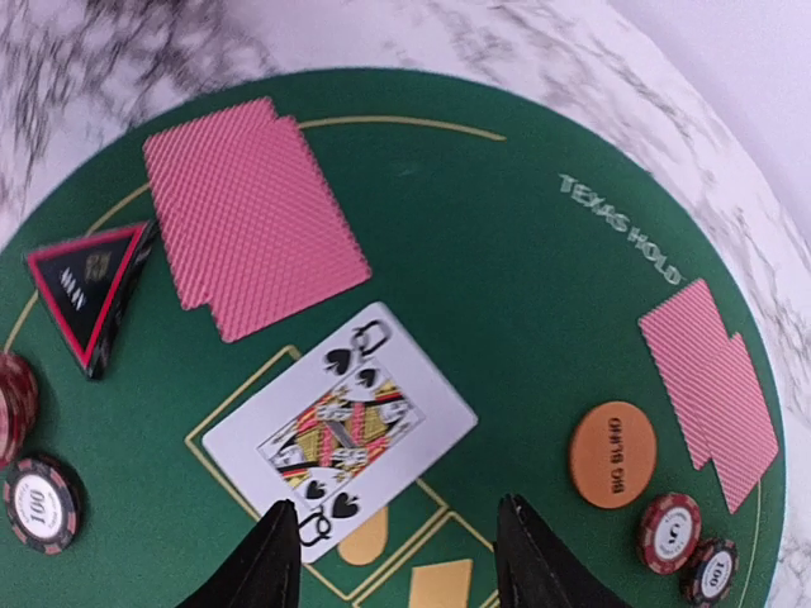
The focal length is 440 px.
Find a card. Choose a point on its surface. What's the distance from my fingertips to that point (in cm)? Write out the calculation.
Where the fingertips would meet: pixel (399, 522), depth: about 9.4 cm
Card: pixel (352, 423), depth: about 15.9 cm
Forward = object depth - fingertip depth = 15.9 - 9.4 = 6.5 cm
Right of the fingertips: about -1.7 cm
Down from the fingertips: about -0.6 cm
Straight-line distance = sqrt(forward^2 + right^2 + down^2) = sqrt(6.5^2 + (-1.7)^2 + (-0.6)^2) = 6.7 cm
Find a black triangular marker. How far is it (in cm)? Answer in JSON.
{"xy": [85, 278], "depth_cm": 14.5}
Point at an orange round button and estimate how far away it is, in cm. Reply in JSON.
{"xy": [612, 452], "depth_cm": 17.0}
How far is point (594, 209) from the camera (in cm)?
20.5
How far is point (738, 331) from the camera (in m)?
0.206
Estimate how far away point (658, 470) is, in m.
0.175
